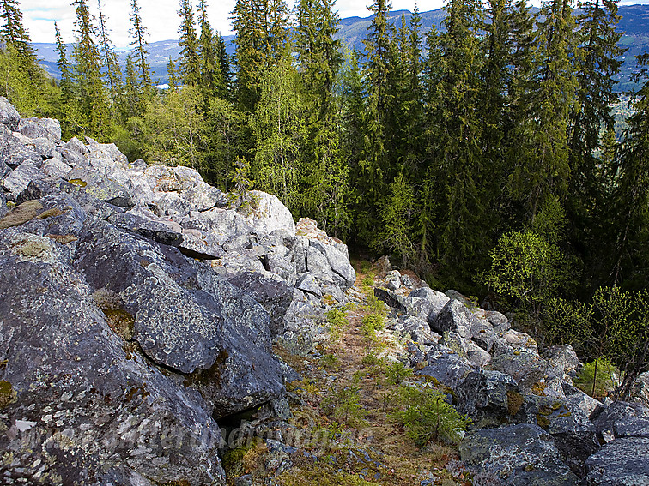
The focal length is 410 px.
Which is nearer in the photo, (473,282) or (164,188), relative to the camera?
(164,188)

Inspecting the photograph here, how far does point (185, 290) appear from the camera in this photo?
5903mm

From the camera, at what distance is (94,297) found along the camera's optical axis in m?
5.11

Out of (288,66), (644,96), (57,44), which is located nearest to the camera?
(644,96)

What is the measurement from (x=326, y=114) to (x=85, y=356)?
24.2 metres

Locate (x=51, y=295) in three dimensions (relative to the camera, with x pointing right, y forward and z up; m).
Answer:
(-2.91, 4.42, -0.56)

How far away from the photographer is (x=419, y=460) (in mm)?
7056

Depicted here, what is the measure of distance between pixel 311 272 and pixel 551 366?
367 inches

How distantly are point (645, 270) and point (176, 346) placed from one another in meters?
22.8

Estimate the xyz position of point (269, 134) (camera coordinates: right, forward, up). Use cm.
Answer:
(-351, 2607, 694)

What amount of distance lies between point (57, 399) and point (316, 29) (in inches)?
1043

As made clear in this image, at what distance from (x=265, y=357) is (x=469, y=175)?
21481 millimetres

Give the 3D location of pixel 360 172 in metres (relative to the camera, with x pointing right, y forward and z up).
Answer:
(2.39, 27.32, 4.71)

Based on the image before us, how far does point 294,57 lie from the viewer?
86.2ft

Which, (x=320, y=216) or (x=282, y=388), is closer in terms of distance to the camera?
(x=282, y=388)

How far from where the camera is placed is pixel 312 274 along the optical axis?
16481mm

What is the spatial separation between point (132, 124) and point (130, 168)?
49.5 feet

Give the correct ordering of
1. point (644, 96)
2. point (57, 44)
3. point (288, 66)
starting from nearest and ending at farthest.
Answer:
1. point (644, 96)
2. point (288, 66)
3. point (57, 44)

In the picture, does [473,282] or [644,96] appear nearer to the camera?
[644,96]

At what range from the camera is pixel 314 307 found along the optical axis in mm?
13782

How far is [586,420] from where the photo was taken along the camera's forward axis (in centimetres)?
692

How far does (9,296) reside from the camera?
4238 mm

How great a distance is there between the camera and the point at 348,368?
1082 cm
